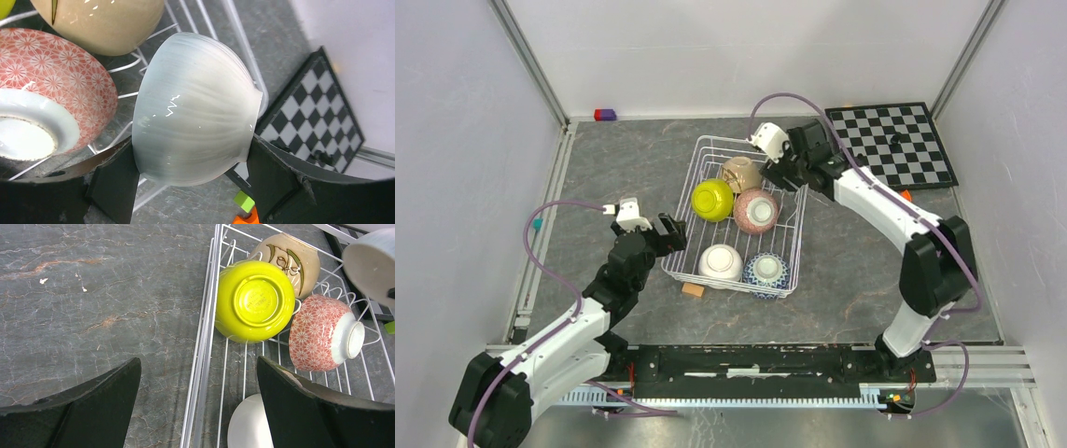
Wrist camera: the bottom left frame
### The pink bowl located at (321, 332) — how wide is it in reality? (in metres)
0.095

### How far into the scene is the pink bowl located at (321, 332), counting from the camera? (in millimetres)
247

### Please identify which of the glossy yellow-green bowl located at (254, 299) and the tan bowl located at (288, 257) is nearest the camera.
glossy yellow-green bowl

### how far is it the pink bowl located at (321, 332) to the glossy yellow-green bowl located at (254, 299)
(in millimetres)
98

